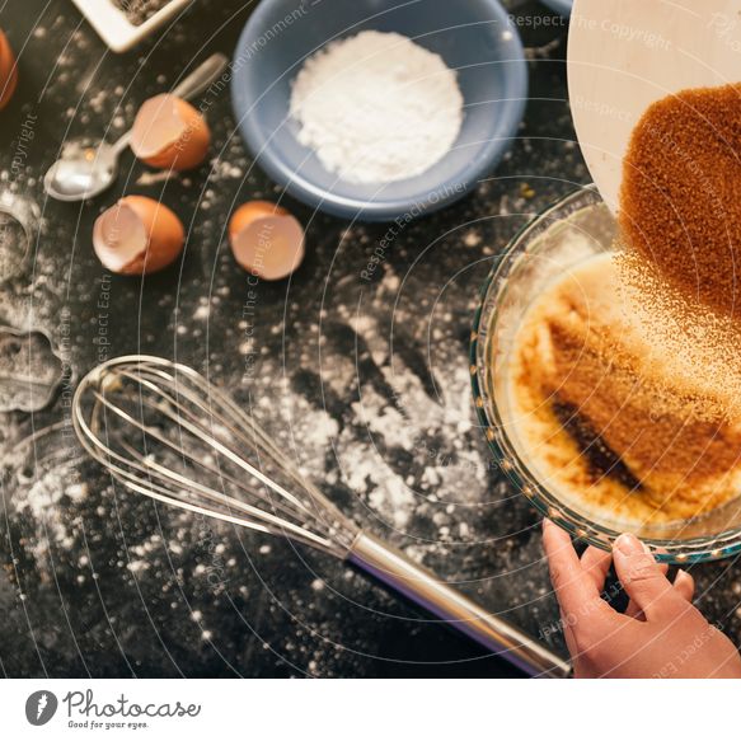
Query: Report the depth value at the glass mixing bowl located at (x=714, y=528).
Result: 46.6 centimetres
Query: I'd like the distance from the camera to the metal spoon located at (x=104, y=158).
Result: 49.4 centimetres
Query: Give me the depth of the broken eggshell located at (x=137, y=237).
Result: 47.8 centimetres
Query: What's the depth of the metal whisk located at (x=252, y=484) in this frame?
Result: 49.7 centimetres
